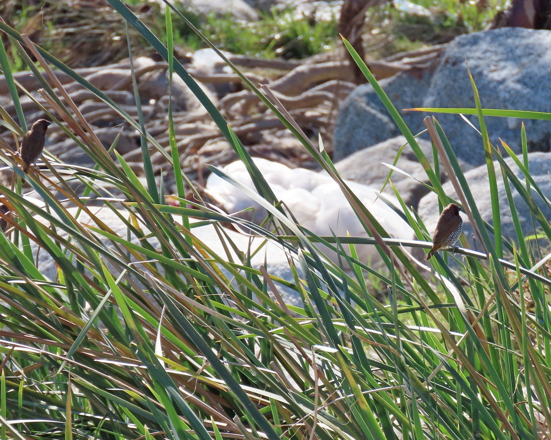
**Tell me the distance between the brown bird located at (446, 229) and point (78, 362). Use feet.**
2.0 ft

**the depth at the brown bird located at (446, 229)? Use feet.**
4.5 ft

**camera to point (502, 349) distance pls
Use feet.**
4.6 ft

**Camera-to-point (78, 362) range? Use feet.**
4.6 ft

